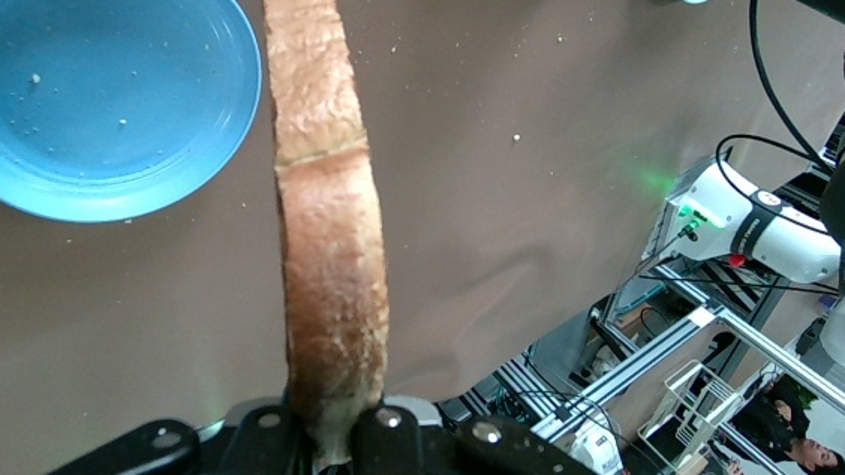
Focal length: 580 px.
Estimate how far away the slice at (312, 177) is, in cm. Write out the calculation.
Real size ~ 1.6 cm
Edges: (277, 180), (370, 174)
Apparent size = sqrt((370 - 277)**2 + (180 - 174)**2) = 93 px
Distance from the camera = focal length * real size / apparent size = 580 * 1.6 / 93 = 10.0 cm
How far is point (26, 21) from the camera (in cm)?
33.9
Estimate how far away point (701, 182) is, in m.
1.095
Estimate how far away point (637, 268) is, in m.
1.189
